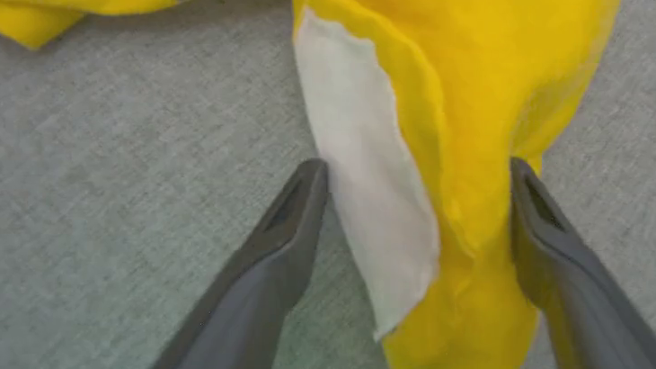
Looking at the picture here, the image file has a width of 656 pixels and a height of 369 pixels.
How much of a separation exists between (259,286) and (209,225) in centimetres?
3.1

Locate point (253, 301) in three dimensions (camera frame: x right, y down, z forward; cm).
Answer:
(-1.1, 1.8, 7.3)

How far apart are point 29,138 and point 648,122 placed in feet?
0.528

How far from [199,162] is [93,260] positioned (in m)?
0.028

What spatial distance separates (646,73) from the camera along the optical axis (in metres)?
0.118

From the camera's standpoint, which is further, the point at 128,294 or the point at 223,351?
the point at 128,294

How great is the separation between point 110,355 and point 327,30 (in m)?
0.082

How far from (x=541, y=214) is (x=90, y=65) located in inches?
4.26

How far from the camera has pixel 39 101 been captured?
10.8 cm

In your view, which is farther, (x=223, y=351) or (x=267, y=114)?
(x=267, y=114)

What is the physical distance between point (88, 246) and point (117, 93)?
1.38 inches

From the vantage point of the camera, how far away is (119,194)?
102 millimetres

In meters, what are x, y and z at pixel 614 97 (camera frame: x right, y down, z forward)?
(0.085, -0.025, 0.117)

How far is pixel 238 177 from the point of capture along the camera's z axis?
0.340 feet

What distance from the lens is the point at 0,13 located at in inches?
4.21

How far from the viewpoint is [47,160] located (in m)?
0.105

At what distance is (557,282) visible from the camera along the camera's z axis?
71 millimetres

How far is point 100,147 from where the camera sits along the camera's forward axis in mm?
105

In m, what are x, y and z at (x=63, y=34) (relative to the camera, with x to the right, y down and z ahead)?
(-0.064, -0.037, 0.112)

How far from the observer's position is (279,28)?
11.3 centimetres
